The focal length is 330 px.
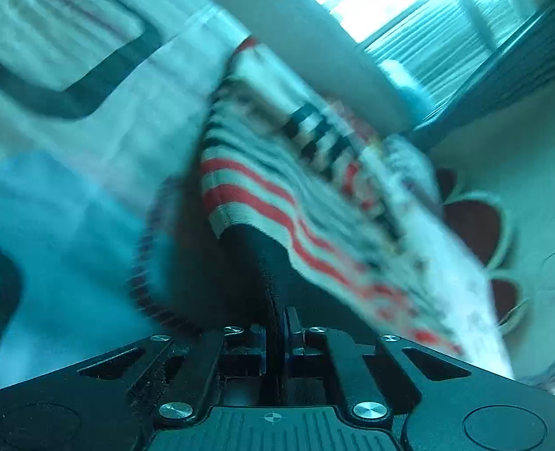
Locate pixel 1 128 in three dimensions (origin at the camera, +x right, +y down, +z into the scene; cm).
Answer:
(-14.0, -5.1, 11.8)

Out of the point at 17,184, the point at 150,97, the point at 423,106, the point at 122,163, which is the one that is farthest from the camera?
the point at 423,106

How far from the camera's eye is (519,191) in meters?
1.83

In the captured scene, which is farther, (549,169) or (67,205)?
(549,169)

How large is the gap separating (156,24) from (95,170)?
246 millimetres

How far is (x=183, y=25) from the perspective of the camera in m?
0.35

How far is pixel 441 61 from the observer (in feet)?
7.71

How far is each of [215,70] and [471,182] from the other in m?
2.39

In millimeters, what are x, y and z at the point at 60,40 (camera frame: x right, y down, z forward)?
(-162, -141, 179)

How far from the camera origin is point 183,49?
0.32 m

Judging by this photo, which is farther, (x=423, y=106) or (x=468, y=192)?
(x=423, y=106)

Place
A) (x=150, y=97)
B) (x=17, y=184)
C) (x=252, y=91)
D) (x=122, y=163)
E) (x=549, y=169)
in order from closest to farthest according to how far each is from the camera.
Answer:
(x=17, y=184)
(x=122, y=163)
(x=150, y=97)
(x=252, y=91)
(x=549, y=169)

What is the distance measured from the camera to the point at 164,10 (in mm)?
339

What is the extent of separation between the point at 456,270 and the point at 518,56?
205.0 cm

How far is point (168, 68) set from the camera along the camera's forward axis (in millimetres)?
275

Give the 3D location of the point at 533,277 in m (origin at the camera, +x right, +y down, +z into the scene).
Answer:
(1.513, 0.291, 1.493)

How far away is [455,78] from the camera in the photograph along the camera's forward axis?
245.2cm

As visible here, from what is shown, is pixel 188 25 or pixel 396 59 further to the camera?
pixel 396 59

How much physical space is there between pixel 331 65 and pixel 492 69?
1.21m

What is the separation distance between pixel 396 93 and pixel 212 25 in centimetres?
208.2

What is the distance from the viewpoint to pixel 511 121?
81.29 inches

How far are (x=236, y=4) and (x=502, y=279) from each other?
7.515 feet

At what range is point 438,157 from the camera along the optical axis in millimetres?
2378
